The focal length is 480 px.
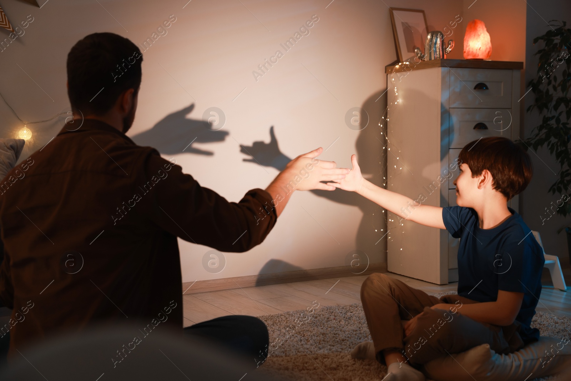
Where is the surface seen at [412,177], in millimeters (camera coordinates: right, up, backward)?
(798, 83, -3020)

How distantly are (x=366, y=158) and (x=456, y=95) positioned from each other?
0.70 meters

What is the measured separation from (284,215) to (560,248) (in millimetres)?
2036

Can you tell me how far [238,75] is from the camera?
2799mm

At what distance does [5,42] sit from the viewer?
2.27 meters

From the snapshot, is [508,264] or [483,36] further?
[483,36]

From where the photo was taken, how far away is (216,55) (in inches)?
108

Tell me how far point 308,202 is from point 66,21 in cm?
168

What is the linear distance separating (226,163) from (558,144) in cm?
213

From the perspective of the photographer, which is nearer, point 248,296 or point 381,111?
point 248,296

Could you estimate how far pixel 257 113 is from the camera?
286 cm

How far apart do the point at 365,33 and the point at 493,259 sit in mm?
2104

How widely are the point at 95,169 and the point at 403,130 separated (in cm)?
255

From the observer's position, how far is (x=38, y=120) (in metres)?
2.36

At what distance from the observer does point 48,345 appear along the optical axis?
360 millimetres

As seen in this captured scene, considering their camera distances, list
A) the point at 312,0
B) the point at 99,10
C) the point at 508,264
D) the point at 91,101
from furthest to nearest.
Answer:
the point at 312,0
the point at 99,10
the point at 508,264
the point at 91,101

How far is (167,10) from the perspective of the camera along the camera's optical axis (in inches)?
103

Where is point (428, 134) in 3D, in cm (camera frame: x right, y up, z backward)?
(86, 34, -289)

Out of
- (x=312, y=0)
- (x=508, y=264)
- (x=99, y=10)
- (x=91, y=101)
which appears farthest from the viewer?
(x=312, y=0)

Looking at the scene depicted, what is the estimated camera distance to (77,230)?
30.3 inches

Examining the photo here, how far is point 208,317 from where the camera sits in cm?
230

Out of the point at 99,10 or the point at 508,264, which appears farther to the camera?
the point at 99,10

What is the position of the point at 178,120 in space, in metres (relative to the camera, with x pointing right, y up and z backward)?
(-0.59, 0.39, -2.67)
